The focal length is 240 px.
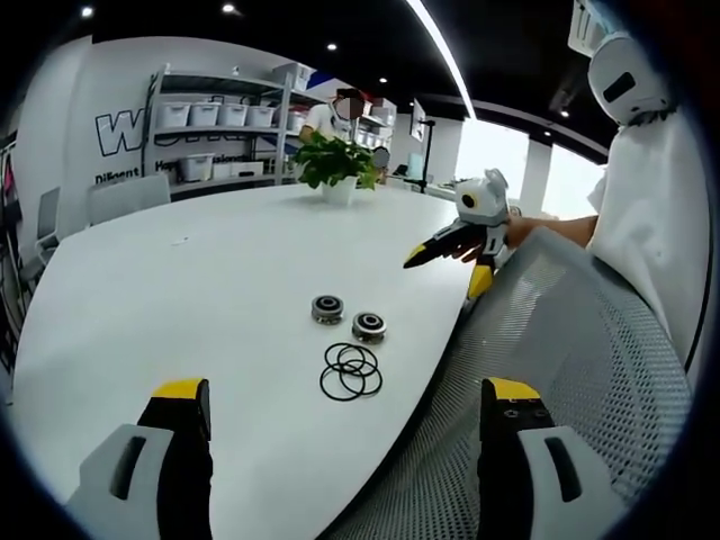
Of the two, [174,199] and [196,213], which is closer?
[196,213]

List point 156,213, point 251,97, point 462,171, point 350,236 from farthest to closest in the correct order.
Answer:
point 462,171
point 251,97
point 156,213
point 350,236

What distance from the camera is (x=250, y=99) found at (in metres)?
2.166

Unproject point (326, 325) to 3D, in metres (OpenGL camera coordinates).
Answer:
(-0.036, -0.064, -0.294)

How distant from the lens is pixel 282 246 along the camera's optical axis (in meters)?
0.498

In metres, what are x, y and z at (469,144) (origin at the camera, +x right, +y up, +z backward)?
(2.752, 3.153, -4.655)

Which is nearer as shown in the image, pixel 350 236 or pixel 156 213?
pixel 350 236

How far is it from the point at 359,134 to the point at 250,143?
1.962m

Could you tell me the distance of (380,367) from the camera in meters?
0.243

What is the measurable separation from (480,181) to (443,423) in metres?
0.311

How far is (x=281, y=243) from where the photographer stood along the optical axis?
20.35 inches

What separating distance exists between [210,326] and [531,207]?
6201 millimetres

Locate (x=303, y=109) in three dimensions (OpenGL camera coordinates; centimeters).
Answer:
(-77.5, 244.3, -284.6)

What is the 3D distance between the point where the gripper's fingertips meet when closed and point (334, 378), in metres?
0.118

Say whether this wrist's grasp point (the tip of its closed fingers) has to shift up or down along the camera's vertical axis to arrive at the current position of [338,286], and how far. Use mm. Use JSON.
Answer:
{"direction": "up", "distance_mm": 41}

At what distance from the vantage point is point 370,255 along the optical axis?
511 millimetres

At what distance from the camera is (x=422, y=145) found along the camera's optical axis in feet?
16.499

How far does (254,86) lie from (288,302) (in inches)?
107.00

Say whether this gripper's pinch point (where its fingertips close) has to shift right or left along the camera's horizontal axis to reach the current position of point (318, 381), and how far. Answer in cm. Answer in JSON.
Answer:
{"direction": "left", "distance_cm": 3.9}

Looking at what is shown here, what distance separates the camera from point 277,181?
250.5 cm

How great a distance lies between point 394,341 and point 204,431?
0.247 meters

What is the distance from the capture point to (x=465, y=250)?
1.178ft

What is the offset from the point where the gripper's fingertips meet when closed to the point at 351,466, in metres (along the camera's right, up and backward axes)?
(-0.007, -0.090, -0.026)

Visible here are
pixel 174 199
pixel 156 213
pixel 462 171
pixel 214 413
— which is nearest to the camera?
pixel 214 413

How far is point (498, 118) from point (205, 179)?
232.52 inches

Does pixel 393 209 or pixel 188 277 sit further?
pixel 393 209

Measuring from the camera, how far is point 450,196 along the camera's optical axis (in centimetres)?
341.3
